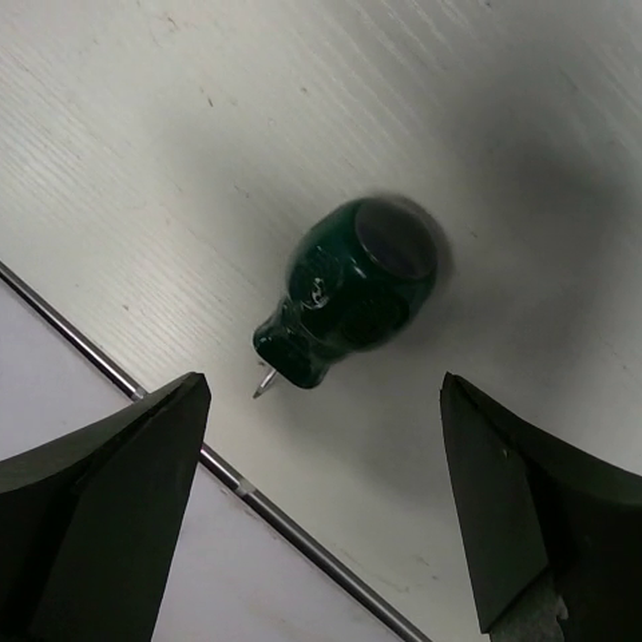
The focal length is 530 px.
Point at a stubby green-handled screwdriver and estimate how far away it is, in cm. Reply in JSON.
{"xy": [361, 274], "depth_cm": 11.6}
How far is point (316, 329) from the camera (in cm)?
12.8
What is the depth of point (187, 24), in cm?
13.0
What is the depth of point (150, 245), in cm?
17.9
